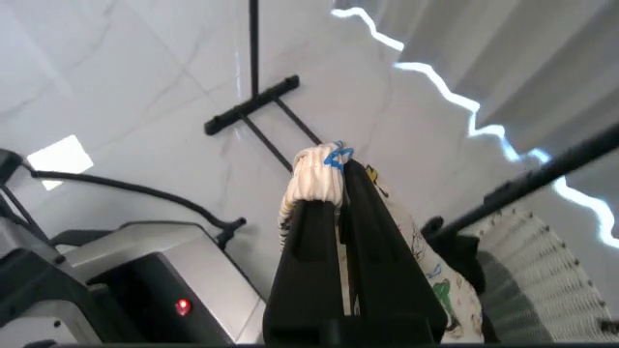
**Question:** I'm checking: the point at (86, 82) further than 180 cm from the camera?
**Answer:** no

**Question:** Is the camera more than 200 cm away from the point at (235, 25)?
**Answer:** no

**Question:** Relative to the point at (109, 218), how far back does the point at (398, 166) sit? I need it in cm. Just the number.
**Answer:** 22.6

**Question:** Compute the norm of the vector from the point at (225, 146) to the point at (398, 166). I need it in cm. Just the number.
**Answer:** 60.0

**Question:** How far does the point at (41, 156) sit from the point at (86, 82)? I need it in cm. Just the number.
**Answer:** 29.1

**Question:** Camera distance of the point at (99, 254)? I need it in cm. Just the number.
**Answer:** 60.7

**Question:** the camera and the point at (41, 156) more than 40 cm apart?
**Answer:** yes

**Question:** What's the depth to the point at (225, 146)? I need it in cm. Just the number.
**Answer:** 105.0

